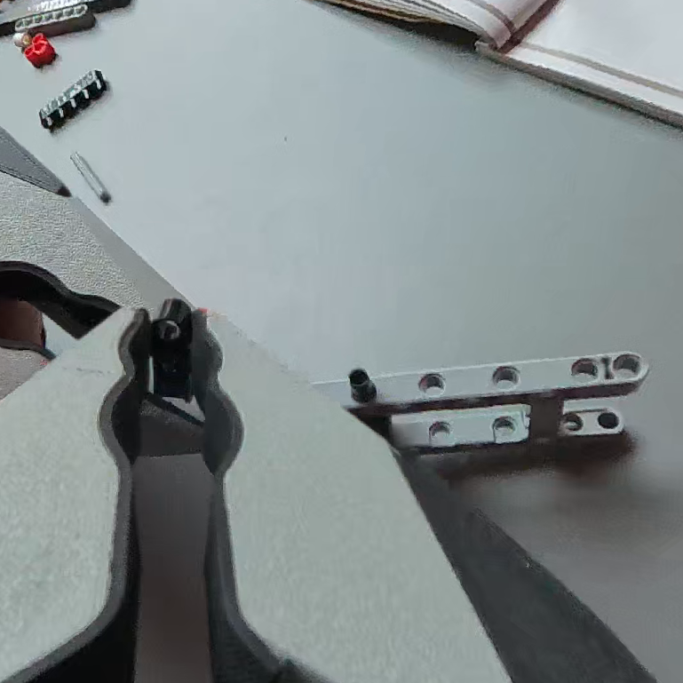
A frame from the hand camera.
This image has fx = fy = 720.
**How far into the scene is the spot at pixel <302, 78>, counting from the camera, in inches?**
Estimated at 12.0 in.

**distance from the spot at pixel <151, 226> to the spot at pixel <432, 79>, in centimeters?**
12.1 cm

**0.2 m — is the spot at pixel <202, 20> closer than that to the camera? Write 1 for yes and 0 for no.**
0

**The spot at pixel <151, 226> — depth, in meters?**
It's about 0.298 m away.

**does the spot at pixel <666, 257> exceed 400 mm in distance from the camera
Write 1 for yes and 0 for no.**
0

